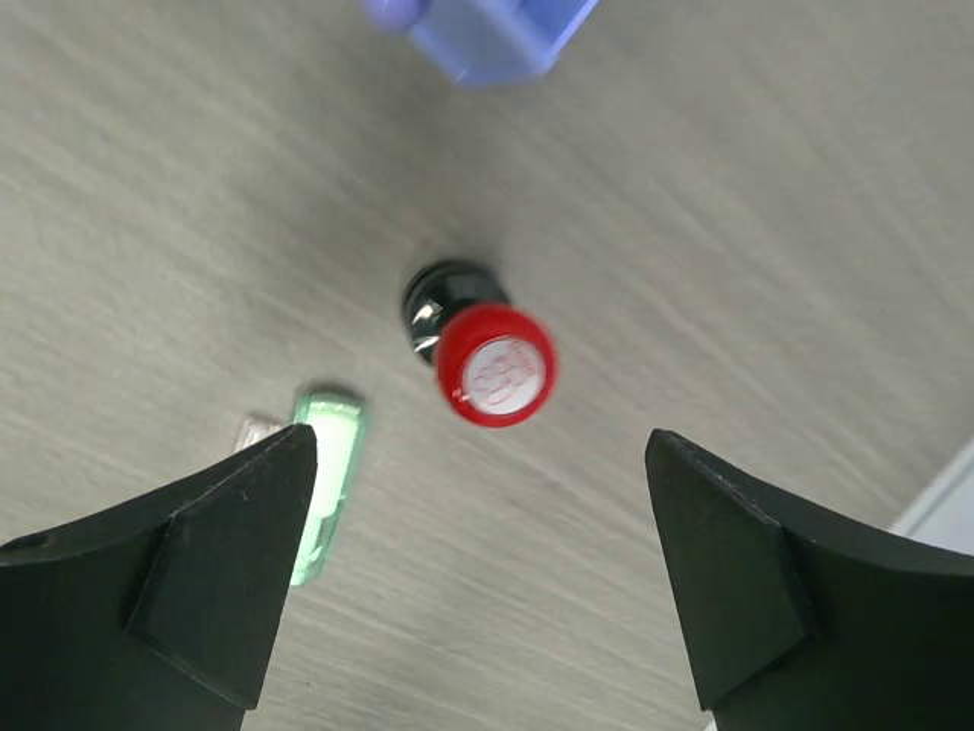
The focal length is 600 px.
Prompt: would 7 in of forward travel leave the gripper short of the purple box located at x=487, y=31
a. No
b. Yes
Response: a. No

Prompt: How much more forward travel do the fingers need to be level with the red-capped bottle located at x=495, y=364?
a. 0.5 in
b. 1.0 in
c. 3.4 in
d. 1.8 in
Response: b. 1.0 in

